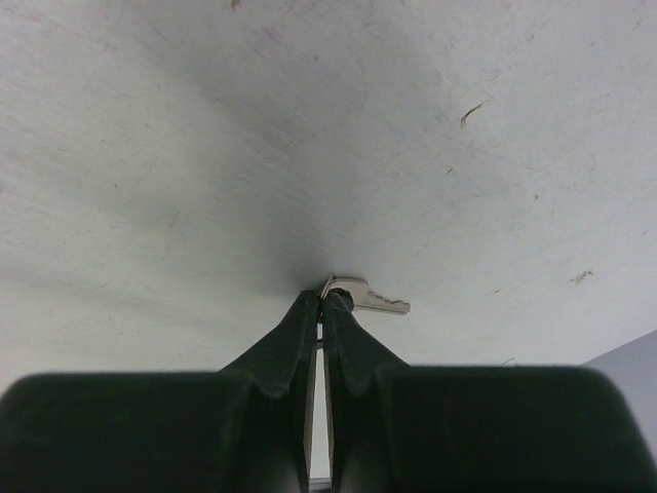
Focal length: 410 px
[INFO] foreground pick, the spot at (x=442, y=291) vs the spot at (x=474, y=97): The spot at (x=474, y=97).
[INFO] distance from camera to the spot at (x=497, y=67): 9.7 cm.
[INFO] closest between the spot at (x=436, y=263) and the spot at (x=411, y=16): The spot at (x=411, y=16).
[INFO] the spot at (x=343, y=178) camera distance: 11.2 cm.
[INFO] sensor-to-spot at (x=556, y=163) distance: 13.1 cm.
